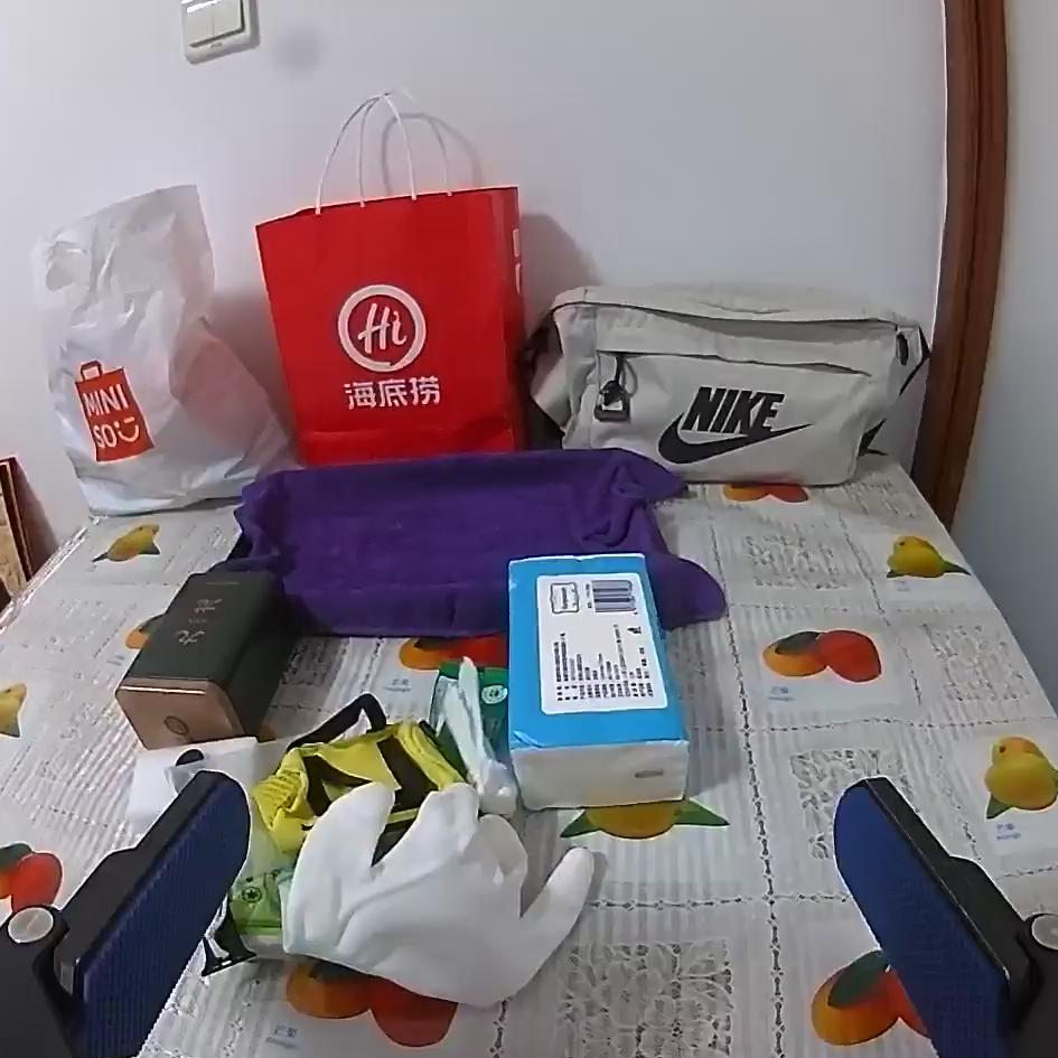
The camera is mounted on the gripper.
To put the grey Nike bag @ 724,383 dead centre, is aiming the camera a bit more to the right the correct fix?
yes
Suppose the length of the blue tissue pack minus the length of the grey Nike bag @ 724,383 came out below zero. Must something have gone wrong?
no
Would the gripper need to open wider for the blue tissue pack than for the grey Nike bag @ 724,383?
no
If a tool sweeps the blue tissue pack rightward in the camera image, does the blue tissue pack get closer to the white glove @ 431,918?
no
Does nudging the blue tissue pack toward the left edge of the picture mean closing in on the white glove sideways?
yes
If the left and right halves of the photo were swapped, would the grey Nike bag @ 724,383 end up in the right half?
no
